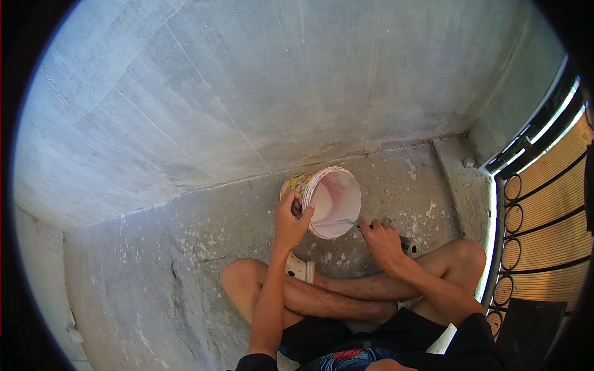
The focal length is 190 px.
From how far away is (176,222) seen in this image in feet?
2.260

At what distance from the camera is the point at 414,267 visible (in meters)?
0.322

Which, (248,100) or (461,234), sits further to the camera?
(461,234)

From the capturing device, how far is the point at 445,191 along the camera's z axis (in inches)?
21.32

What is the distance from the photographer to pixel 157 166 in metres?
0.484

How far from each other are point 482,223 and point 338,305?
56.5cm

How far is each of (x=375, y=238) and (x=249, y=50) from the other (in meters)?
0.430

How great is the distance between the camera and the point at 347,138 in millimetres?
529

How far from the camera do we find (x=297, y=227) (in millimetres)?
377

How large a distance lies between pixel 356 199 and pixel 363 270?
235 mm

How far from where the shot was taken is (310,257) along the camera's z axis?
0.574 metres

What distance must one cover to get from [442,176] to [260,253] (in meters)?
0.684

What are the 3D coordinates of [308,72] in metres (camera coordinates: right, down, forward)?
(0.002, -0.216, 0.312)

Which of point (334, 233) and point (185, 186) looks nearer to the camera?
point (334, 233)

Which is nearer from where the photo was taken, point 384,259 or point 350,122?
point 384,259

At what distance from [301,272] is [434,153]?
1.992 feet

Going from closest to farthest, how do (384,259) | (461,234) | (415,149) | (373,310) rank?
(384,259)
(373,310)
(461,234)
(415,149)

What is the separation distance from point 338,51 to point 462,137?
628 millimetres

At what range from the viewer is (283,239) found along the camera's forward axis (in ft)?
1.240

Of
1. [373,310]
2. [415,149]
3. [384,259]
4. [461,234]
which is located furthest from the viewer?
[415,149]

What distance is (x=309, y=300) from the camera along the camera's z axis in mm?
402

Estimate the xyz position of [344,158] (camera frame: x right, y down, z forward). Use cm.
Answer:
(12.6, -9.9, 62.9)

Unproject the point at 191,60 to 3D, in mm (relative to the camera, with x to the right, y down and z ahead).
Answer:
(-198, -220, 226)
